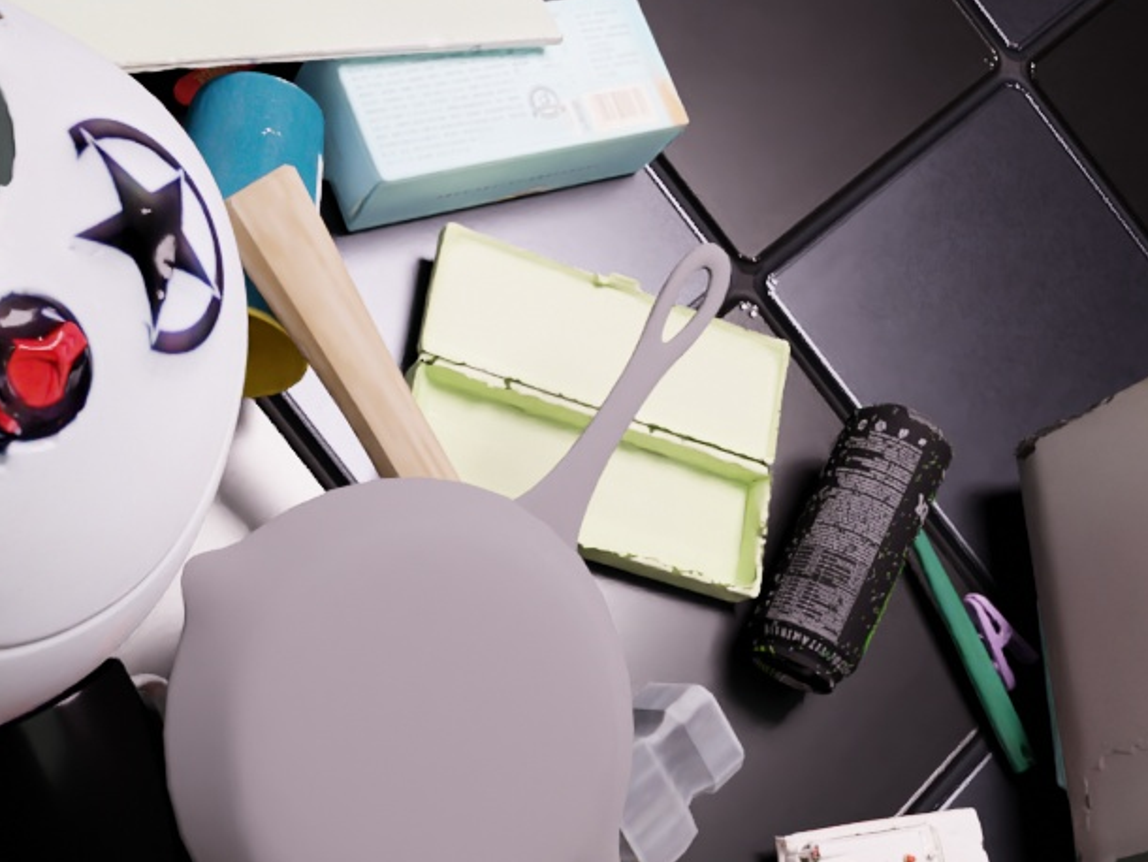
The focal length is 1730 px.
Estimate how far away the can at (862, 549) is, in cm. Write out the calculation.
Edge pixels: (910, 409), (785, 684)
Actual size ≈ 14.1 cm
Size in the image = sqrt((910 - 785)^2 + (684 - 409)^2) = 302 px
Depth = focal length * actual size / size in the image = 1730 * 14.1 / 302 = 80.8 cm
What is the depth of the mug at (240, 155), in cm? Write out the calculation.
Edge pixels: (225, 73), (293, 386)
Actual size ≈ 13.5 cm
Size in the image = sqrt((293 - 225)^2 + (386 - 73)^2) = 320 px
Depth = focal length * actual size / size in the image = 1730 * 13.5 / 320 = 73.0 cm
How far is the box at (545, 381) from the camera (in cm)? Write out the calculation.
Edge pixels: (409, 369), (771, 488)
Actual size ≈ 17.6 cm
Size in the image = sqrt((771 - 409)^2 + (488 - 369)^2) = 381 px
Depth = focal length * actual size / size in the image = 1730 * 17.6 / 381 = 79.9 cm
